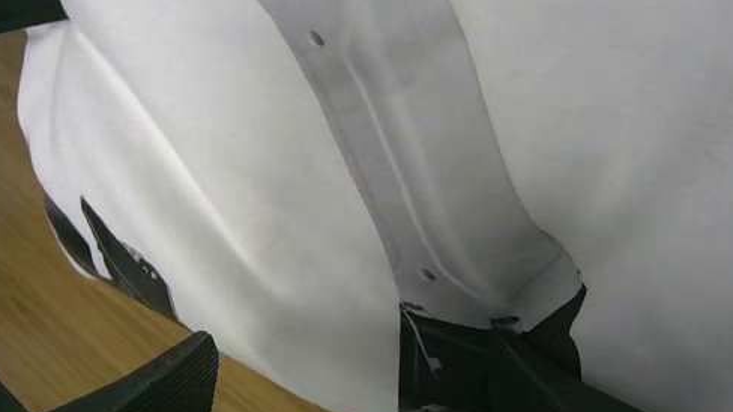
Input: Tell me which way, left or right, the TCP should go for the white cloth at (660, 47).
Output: right
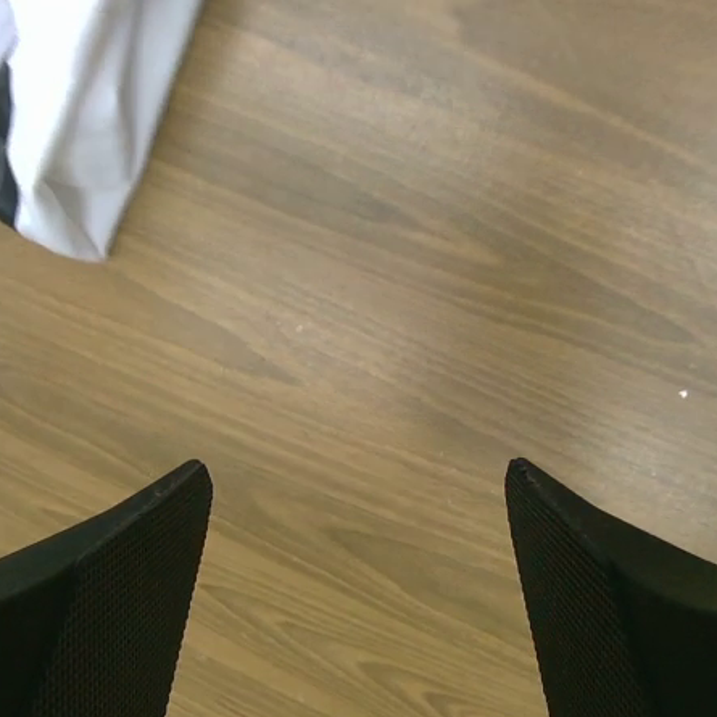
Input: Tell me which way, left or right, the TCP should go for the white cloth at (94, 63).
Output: left
